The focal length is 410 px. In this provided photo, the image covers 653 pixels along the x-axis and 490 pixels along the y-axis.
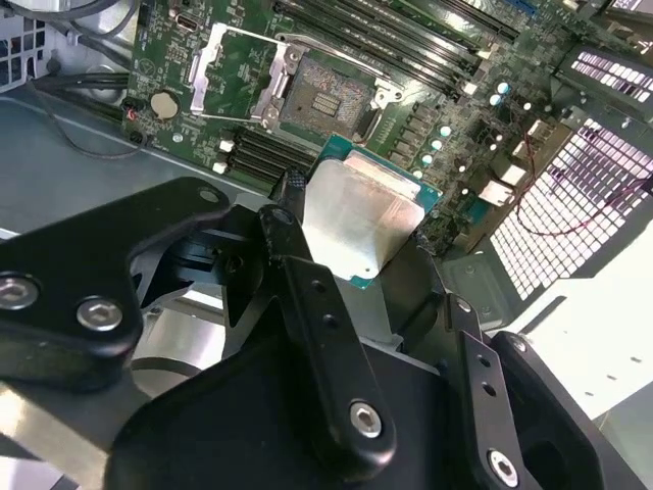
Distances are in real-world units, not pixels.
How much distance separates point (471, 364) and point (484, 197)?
25.9 centimetres

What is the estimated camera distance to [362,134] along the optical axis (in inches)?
12.57

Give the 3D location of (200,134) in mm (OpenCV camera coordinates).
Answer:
(-100, -88, 325)

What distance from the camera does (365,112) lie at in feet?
1.01

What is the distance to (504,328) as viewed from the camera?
257mm

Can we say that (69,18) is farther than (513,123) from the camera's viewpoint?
No

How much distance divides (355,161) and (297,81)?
0.598 feet

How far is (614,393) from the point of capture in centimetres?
51.5

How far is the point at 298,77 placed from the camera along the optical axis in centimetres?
29.3

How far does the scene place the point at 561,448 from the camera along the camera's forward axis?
88 mm

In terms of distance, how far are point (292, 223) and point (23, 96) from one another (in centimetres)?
31.5

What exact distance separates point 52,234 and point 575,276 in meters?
0.25

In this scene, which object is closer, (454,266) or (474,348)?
(474,348)

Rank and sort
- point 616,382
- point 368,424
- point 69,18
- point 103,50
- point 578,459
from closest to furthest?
point 368,424
point 578,459
point 69,18
point 103,50
point 616,382

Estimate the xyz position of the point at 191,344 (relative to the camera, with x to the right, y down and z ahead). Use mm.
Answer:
(-130, 99, 394)

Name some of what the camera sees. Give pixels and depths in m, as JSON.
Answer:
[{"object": "cpu cover", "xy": [234, 71], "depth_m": 0.296}]

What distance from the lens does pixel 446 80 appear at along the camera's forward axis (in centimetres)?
29.4

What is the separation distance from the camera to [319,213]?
0.14m
